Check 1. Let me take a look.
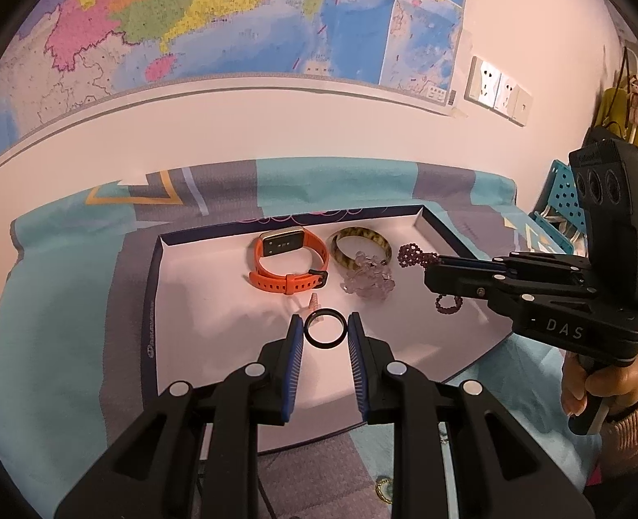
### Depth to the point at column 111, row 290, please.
17.6 centimetres

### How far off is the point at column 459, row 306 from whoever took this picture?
15.3 centimetres

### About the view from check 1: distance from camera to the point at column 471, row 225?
33.4 centimetres

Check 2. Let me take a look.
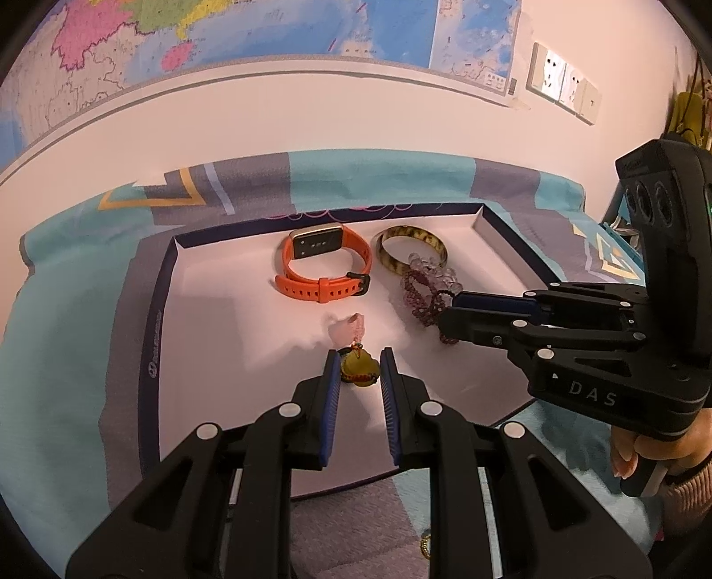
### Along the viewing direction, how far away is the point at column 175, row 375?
13.2 centimetres

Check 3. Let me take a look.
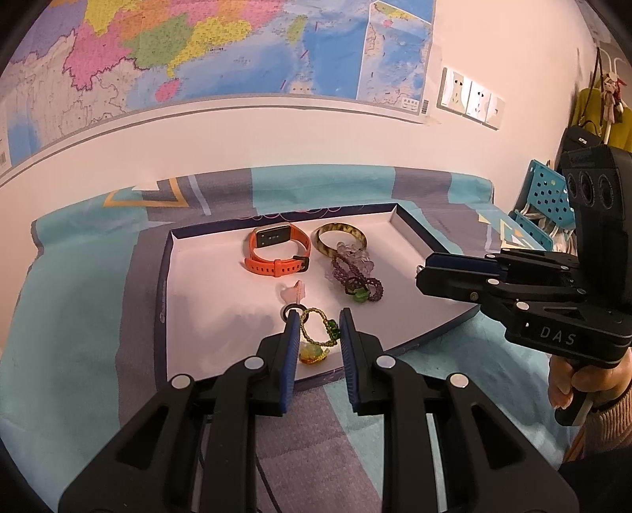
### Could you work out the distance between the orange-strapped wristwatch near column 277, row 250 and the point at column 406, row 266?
15.1 centimetres

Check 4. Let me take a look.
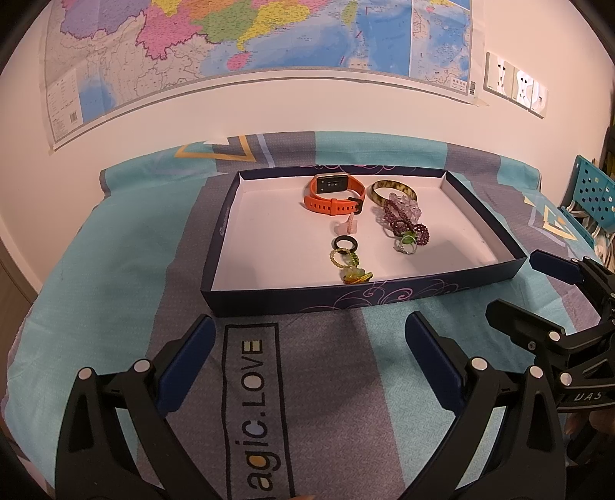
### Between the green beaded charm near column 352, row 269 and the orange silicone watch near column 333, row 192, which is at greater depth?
The orange silicone watch

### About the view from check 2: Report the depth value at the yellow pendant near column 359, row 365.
12.5 centimetres

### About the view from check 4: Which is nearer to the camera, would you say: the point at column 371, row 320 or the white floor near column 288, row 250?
The point at column 371, row 320

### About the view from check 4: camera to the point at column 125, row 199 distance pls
31.0 centimetres

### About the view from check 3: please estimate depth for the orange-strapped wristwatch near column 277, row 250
26.9 centimetres

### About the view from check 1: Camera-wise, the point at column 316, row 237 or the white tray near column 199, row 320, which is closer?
The white tray near column 199, row 320

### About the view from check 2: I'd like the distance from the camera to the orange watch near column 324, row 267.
20.9 centimetres

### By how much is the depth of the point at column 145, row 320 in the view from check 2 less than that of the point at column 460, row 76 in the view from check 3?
16.8 centimetres

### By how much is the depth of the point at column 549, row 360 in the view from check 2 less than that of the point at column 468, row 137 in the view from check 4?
28.4 centimetres

